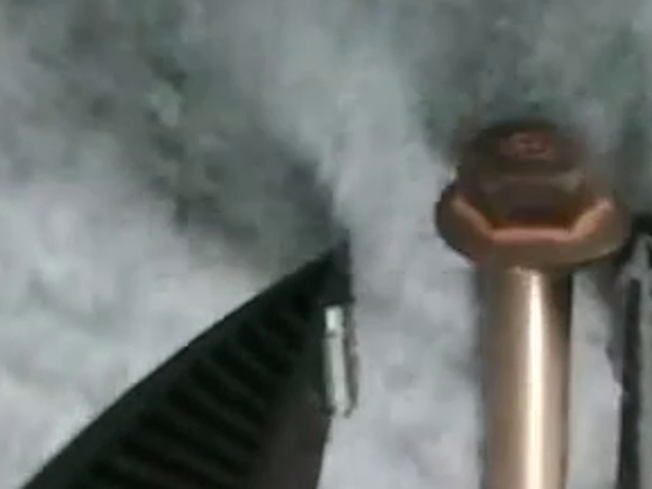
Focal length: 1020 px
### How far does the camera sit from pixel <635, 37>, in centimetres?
11.7 centimetres

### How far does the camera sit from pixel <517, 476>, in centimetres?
13.5 centimetres

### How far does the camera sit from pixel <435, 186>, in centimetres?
12.9 centimetres

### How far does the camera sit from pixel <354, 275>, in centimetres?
13.6 centimetres

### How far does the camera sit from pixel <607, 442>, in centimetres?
14.7 centimetres

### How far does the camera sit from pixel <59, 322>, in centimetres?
14.3 centimetres

